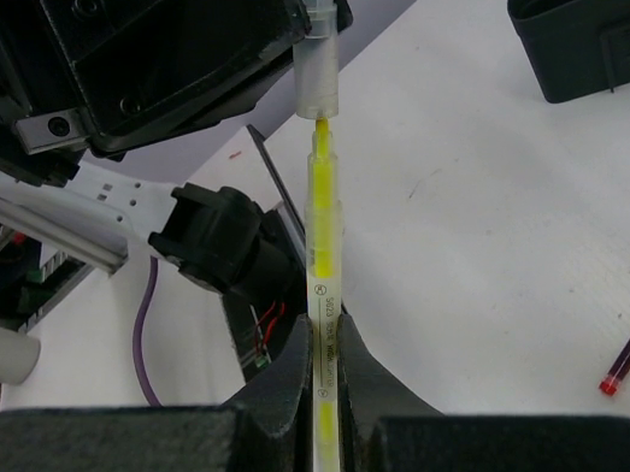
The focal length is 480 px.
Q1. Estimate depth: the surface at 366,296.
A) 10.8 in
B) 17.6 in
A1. B)

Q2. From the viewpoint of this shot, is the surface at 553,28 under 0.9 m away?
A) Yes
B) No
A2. A)

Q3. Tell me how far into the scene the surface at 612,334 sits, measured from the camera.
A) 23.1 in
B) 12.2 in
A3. B)

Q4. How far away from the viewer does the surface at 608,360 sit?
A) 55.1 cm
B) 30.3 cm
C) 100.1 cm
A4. B)

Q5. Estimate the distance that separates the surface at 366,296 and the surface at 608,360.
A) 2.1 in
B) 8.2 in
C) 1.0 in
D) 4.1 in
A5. B)

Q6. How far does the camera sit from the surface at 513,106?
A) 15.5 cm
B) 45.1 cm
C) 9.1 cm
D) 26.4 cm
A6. B)

